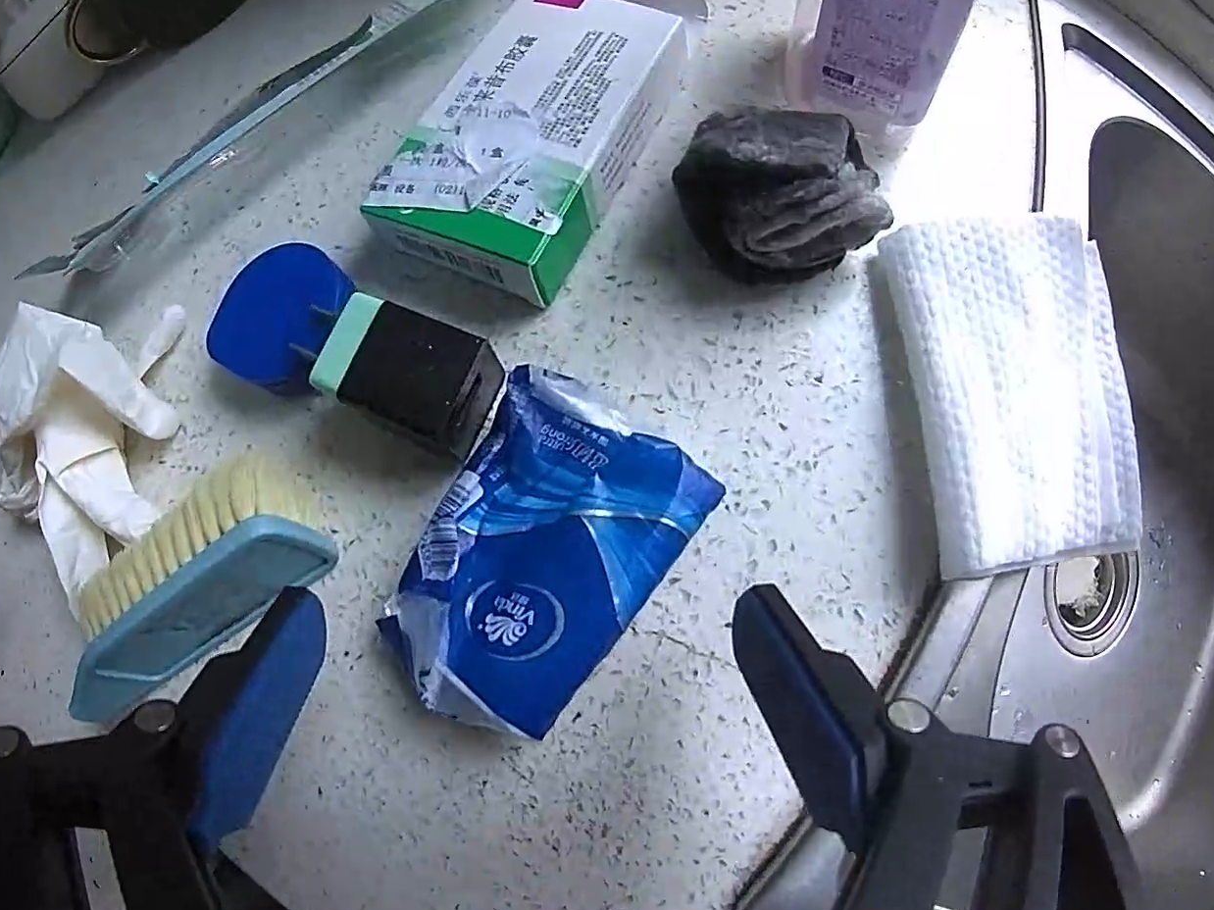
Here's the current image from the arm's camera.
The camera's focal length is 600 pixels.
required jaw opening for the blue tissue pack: 4.8 cm
